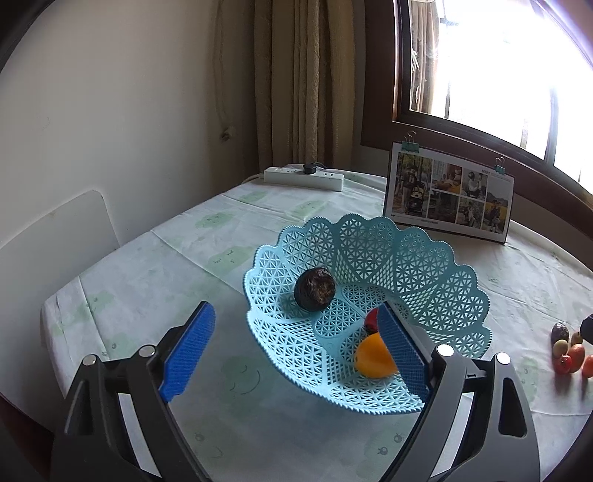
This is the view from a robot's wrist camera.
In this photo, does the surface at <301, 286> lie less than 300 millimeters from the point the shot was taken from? Yes
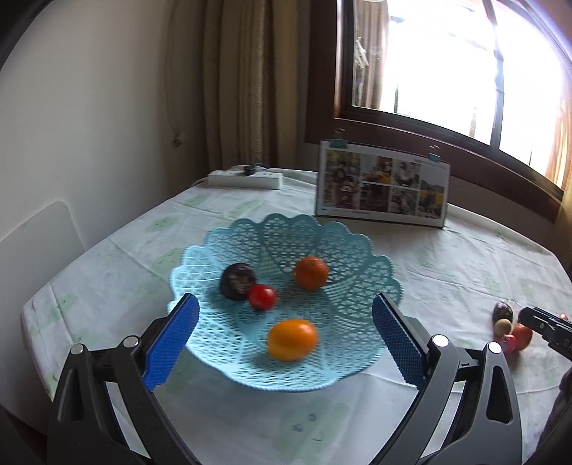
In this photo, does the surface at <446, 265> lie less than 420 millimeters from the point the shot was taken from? Yes
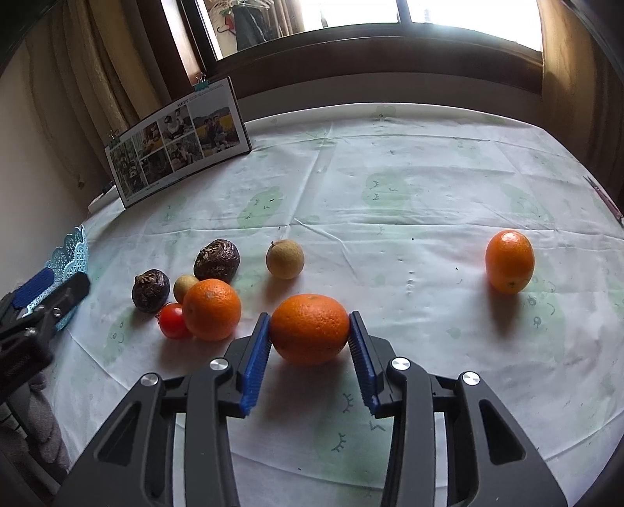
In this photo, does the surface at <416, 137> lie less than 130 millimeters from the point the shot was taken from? No
